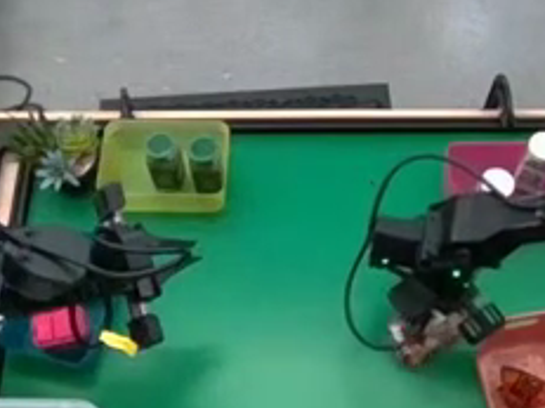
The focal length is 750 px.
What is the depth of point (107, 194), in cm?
80.5
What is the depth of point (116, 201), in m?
0.80
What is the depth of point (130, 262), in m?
0.74
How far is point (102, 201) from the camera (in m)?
0.81
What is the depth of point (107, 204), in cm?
80.5
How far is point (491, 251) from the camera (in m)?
0.80
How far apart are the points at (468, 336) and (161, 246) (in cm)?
40.0
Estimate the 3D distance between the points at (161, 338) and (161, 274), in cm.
7.1
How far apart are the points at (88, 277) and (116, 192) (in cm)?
9.7
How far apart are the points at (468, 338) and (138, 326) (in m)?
0.42
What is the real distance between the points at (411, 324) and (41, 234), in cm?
46.6
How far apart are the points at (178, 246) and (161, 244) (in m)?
0.02
